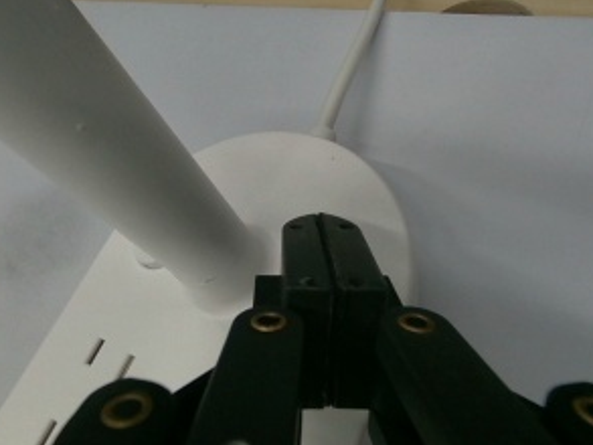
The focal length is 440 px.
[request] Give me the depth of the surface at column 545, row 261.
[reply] 13.3 cm.
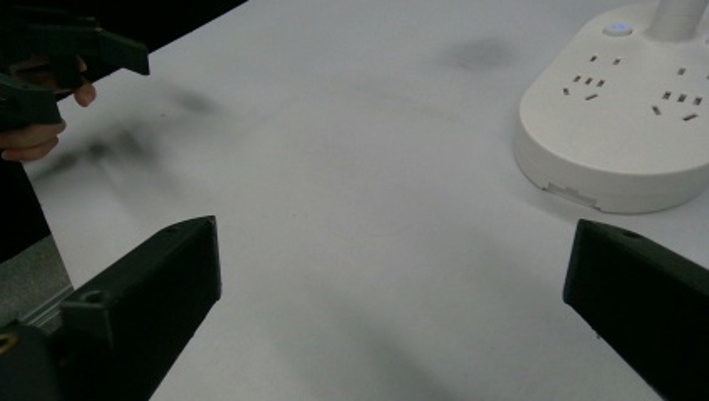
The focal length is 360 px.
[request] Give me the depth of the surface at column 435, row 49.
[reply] 32.7 cm.
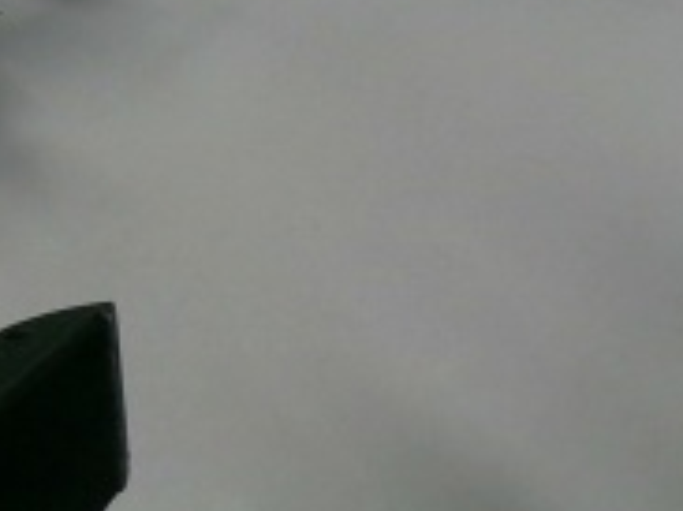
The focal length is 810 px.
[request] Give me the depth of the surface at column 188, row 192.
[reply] 26.7 cm.
